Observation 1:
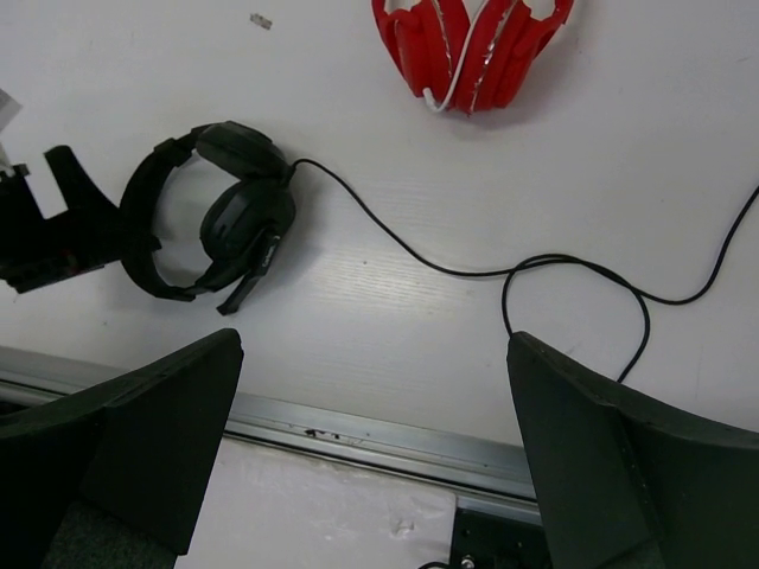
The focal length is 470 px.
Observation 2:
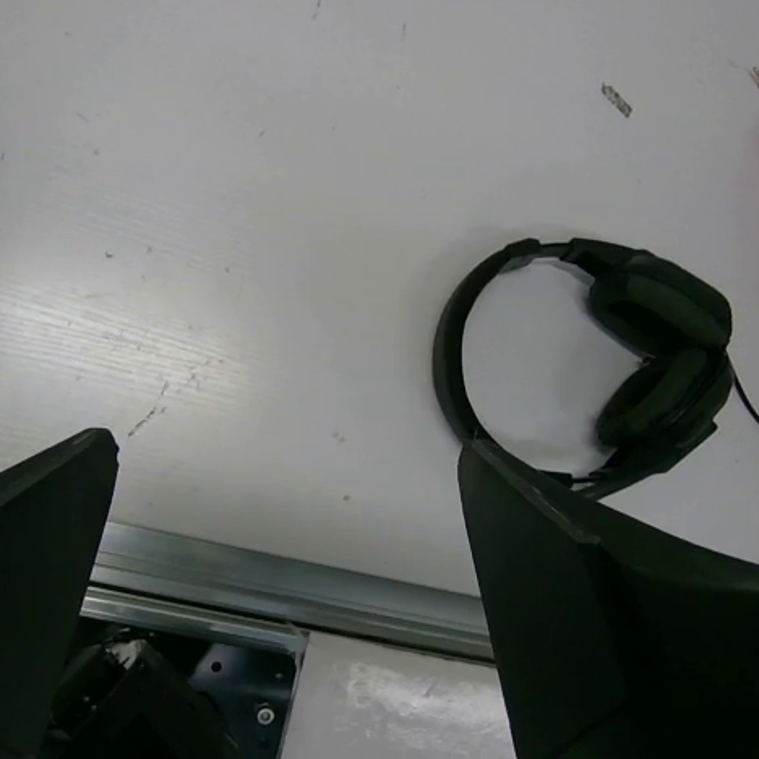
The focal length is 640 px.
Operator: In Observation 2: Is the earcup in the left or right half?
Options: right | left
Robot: right
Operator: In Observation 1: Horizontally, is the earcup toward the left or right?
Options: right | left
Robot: left
